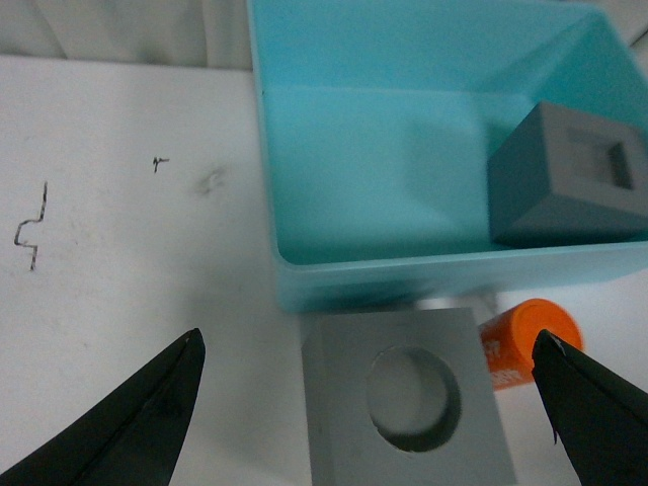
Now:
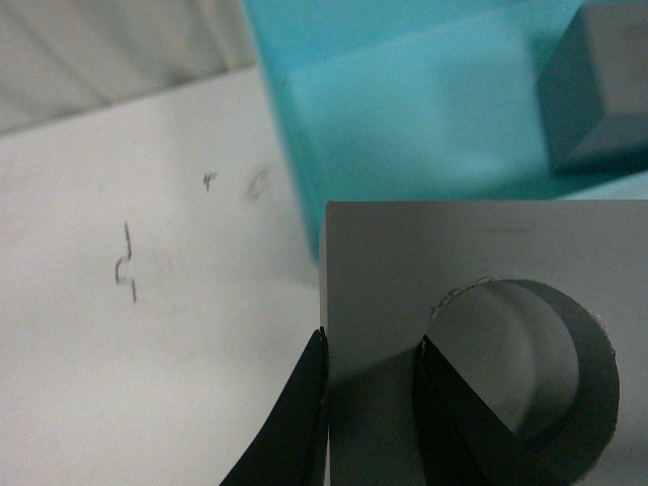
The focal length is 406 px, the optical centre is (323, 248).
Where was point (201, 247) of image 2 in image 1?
[131, 229]
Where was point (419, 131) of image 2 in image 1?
[380, 173]
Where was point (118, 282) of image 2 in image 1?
[17, 244]
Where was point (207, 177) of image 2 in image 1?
[157, 160]
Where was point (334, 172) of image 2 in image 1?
[292, 189]
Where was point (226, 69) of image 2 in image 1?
[206, 62]
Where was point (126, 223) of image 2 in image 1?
[46, 182]
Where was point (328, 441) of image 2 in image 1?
moved
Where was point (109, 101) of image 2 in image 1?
[68, 56]
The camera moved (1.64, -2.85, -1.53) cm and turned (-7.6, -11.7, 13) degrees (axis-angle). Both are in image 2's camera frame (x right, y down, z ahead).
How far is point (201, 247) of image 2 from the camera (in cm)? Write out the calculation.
Match in image 1: (131, 229)
Lens distortion: small
With the camera's turn undone = (131, 229) rotated by (7.6, 11.7, -13) degrees = (218, 210)
Parallax in y = 210 − 247 = -37 px
Pixels from centre = 210 − 248 = -38 px
Depth = (focal length × move down − pixels from centre × move ahead) / parallax = (406 × (-2.85) − (-38) × (-1.53)) / (-37) = (-1157.1 − 58.14) / (-37) = -1215.24 / (-37) = 32.8 cm
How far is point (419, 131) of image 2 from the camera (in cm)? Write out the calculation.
Match in image 1: (380, 173)
Lens distortion: small
With the camera's turn undone = (380, 173) rotated by (7.6, 11.7, -13) degrees = (445, 89)
Parallax in y = 89 − 131 = -42 px
Pixels from centre = 89 − 248 = -159 px
Depth = (focal length × move down − pixels from centre × move ahead) / parallax = (406 × (-2.85) − (-159) × (-1.53)) / (-42) = (-1157.1 − 243.27) / (-42) = -1400.37 / (-42) = 33.3 cm
